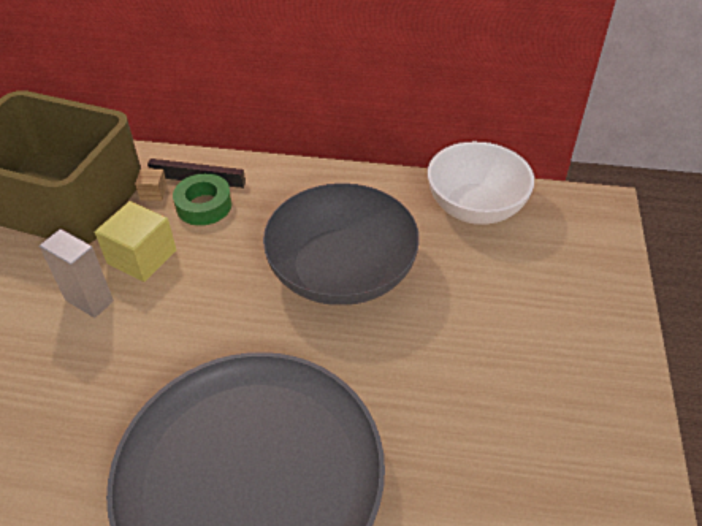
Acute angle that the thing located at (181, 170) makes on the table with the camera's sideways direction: 10°
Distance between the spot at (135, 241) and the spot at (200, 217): 84 millimeters
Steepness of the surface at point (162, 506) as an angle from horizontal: 0°
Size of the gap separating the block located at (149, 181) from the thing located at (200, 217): 16 millimeters
